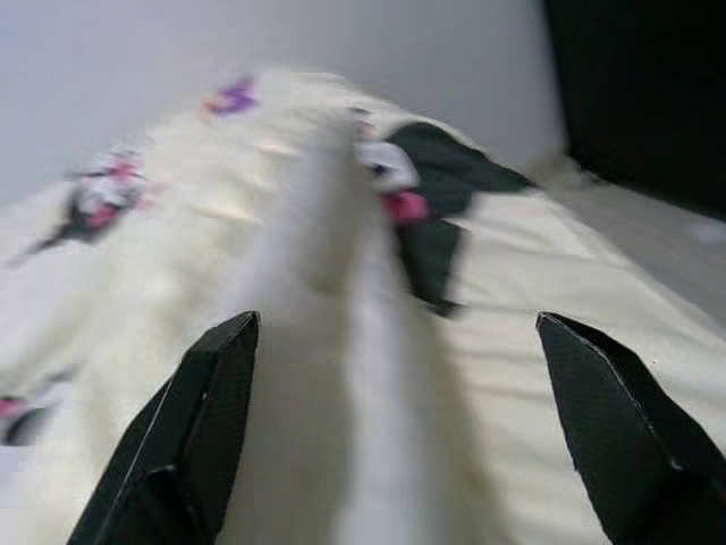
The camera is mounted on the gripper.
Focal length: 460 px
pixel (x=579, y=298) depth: 0.212 meters.
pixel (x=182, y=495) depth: 0.069 meters.
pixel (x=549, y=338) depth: 0.111 meters.
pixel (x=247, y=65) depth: 0.801 meters.
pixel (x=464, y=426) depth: 0.172 meters.
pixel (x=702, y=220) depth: 0.825 meters.
